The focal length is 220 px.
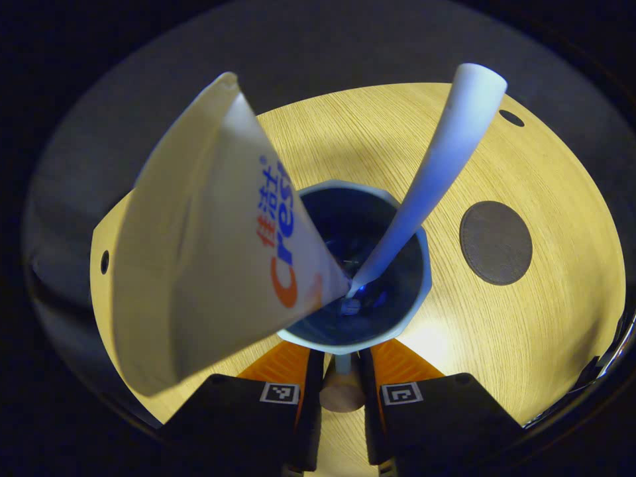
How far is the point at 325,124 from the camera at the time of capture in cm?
28.0

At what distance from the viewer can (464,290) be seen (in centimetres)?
18.5

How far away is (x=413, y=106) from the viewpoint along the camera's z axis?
0.873 feet

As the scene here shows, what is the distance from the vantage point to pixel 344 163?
26.0 cm

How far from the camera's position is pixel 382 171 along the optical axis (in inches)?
9.74

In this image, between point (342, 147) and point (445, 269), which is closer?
point (445, 269)

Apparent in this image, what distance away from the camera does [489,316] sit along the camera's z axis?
16.9 cm

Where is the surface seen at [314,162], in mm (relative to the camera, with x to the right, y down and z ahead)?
(-7, -115, 267)

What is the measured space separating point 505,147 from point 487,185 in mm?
124

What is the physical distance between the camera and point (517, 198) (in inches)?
7.62

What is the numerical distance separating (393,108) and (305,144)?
163mm

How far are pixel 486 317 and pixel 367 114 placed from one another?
360mm

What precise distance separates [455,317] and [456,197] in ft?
0.52

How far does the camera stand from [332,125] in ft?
0.91

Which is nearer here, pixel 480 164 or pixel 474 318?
pixel 474 318

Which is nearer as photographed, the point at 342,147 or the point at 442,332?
the point at 442,332

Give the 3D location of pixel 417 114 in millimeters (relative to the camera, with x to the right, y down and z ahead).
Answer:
(154, -234, 262)
